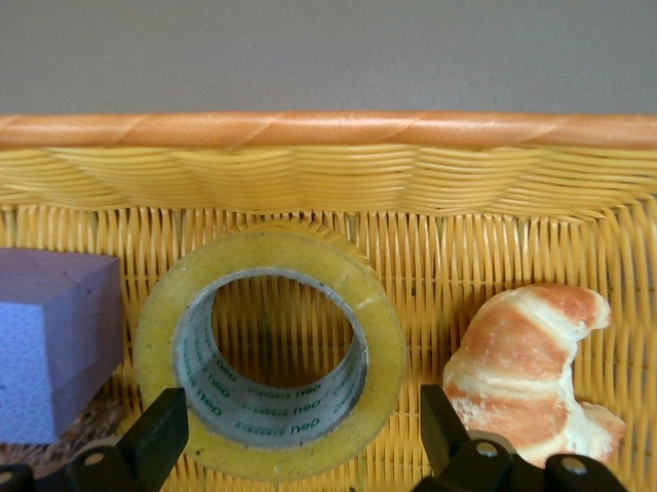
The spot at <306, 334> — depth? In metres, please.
0.210 metres or so.

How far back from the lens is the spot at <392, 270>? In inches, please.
Approximately 8.2 inches.

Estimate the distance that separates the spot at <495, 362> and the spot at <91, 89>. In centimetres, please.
Looks like 23.0 centimetres.

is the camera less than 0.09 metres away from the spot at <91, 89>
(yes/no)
No

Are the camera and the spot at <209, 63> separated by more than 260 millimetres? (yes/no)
No

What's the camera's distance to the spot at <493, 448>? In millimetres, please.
The depth is 103 millimetres.

